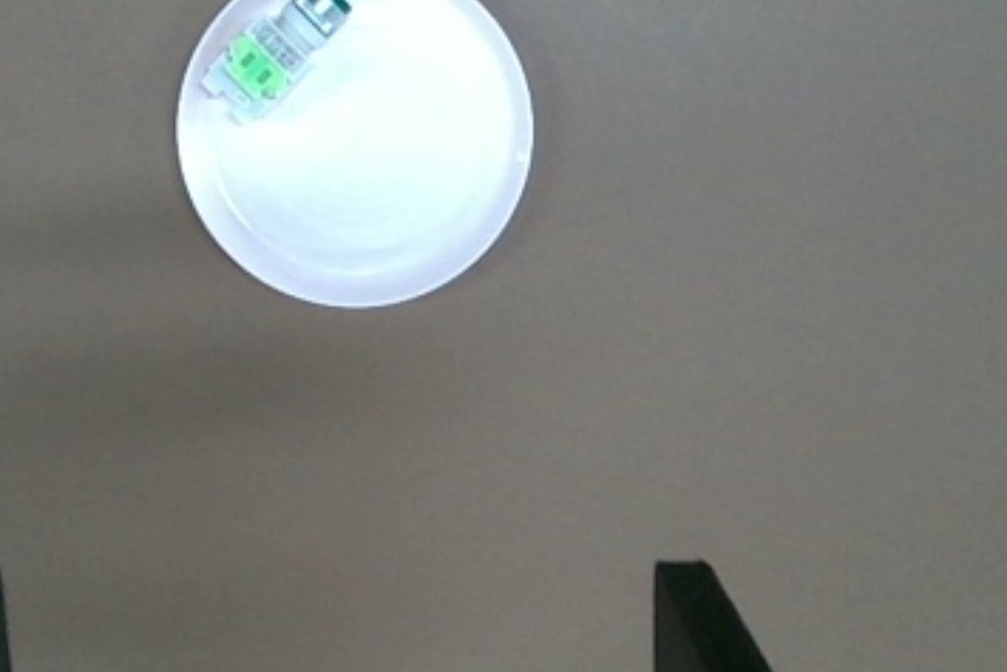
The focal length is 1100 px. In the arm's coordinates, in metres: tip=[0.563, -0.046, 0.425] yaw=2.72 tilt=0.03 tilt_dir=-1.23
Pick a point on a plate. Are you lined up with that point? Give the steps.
Plate: at (355, 197)
Spot straight below the gripper: (392, 222)
Error right in the image ≈ -0.020 m
Error up in the image ≈ 0.014 m
Image right, in the arm's axes = (cos(yaw), sin(yaw)) = (cos(2.72), sin(2.72)) = (-0.912, 0.409)
Image up, in the arm's axes = (-sin(yaw), cos(yaw)) = (-0.409, -0.912)
Move = error right × image right + error up × image up = -0.020 × (-0.912, 0.409) + 0.014 × (-0.409, -0.912) = (0.013, -0.021) m
New position = tip + move = (0.563, -0.046) + (0.013, -0.021) = (0.576, -0.067) m
Distance to move = √(0.013² + (-0.021)²) = 0.025 m
Lined up (within 0.02 m)? 0.025 ≥ 0.02, so no
